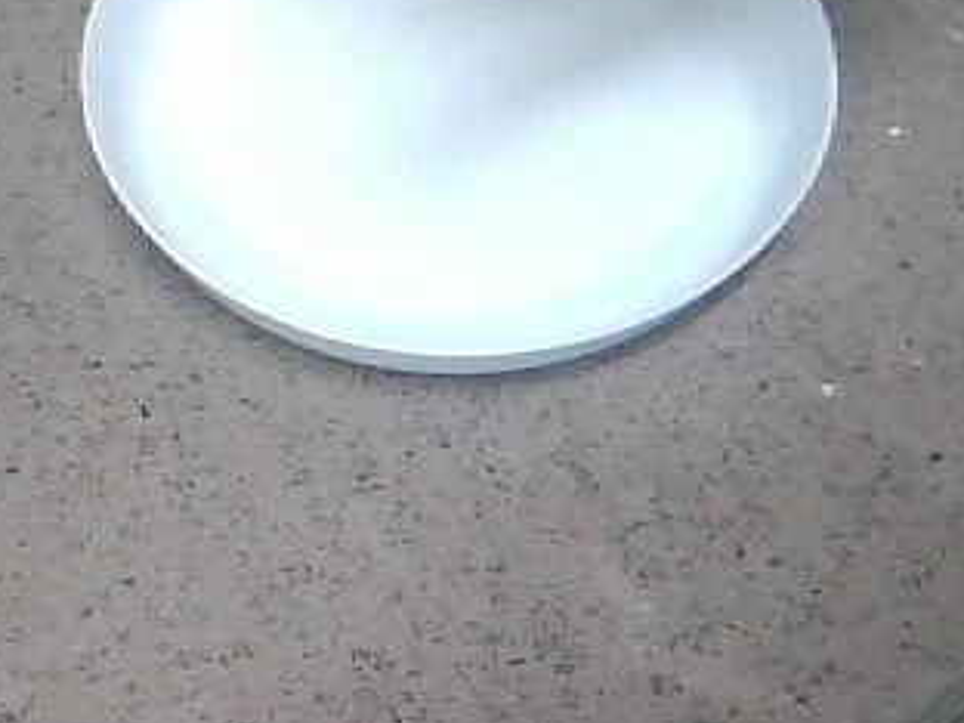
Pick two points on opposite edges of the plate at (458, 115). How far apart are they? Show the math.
True span ≈ 17.8 cm
Edge pixels: (88, 114), (832, 114)
Span in the image = 832 − 88 = 744 px
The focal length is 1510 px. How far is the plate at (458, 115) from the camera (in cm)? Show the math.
Depth = focal length × true span / span in the image = 1510 × 17.8 / 744 = 36.1 cm
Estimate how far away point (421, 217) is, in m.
0.369
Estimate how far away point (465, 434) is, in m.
0.343
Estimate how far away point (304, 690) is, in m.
0.314
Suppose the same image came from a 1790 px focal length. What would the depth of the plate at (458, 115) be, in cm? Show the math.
Depth = focal length × true span / span in the image = 1790 × 17.8 / 744 = 42.8 cm
